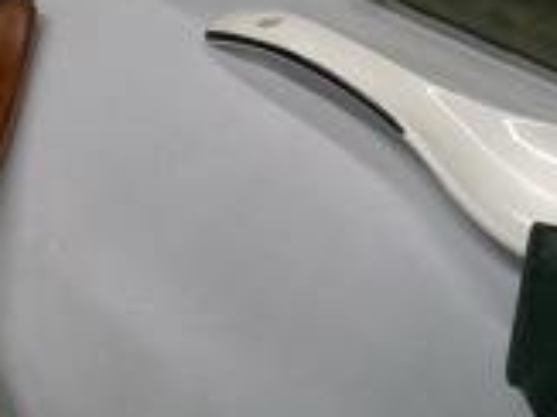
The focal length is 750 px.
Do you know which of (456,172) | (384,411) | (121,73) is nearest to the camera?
(384,411)

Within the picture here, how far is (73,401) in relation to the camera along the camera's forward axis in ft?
0.446

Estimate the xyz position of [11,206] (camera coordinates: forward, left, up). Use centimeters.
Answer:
(16.5, 6.2, 0.0)

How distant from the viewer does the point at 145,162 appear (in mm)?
174

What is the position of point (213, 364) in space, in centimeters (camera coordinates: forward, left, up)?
(14.2, 1.3, -3.0)

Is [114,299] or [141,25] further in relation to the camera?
[141,25]

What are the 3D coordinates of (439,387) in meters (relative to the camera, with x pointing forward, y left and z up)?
(0.141, -0.028, -0.033)

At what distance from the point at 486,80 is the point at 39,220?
0.378 ft

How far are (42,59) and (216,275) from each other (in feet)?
0.284

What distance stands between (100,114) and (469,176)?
89 mm

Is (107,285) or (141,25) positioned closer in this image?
(107,285)

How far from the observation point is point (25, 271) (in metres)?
0.154

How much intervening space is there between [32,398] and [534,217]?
0.343ft

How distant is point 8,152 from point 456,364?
11.2 centimetres

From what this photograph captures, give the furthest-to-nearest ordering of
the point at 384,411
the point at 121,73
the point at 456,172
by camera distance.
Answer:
1. the point at 121,73
2. the point at 456,172
3. the point at 384,411

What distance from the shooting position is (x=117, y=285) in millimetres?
152

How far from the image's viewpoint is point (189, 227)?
0.532ft

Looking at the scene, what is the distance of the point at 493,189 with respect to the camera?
16.0 centimetres

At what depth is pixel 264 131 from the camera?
18.1 cm

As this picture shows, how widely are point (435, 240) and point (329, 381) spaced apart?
0.132ft

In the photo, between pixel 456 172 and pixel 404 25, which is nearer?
pixel 456 172

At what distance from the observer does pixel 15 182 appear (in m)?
0.170

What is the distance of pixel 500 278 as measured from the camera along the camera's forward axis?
0.156 meters
